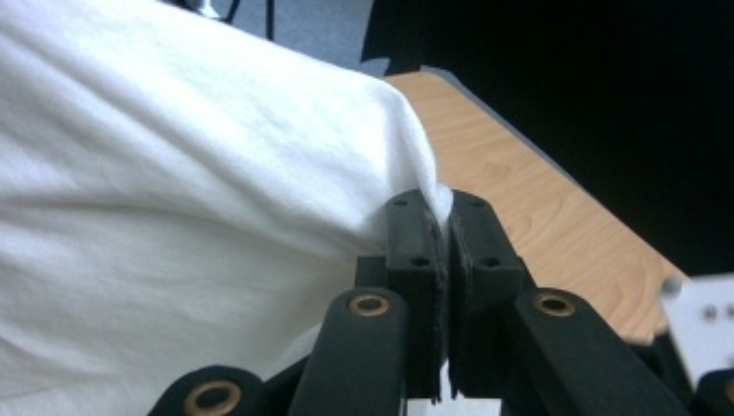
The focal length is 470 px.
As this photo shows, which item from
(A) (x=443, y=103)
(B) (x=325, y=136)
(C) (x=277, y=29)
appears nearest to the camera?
(B) (x=325, y=136)

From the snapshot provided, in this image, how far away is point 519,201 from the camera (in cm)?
46.4

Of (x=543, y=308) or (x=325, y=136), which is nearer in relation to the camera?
(x=543, y=308)

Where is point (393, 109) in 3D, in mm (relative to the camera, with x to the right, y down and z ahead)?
(8, -28, 134)

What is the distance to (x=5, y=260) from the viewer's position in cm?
13.7

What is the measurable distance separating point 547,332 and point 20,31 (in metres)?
0.138

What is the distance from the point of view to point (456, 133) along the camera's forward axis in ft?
1.718

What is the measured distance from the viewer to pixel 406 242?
90 millimetres

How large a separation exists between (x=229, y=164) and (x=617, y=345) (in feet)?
0.325

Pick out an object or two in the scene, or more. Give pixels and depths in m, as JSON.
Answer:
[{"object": "cloth", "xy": [149, 173], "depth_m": 0.126}]

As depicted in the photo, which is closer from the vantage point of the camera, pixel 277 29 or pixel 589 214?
pixel 589 214

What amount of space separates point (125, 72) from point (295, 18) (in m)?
2.078

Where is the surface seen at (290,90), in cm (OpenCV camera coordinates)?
(-2.1, -3.2, 13.2)

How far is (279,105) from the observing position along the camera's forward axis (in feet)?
0.428

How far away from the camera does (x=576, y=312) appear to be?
0.228 feet

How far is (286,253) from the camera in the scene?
0.144m

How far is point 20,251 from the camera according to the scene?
0.449 ft

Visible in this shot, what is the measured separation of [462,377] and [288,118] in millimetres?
81
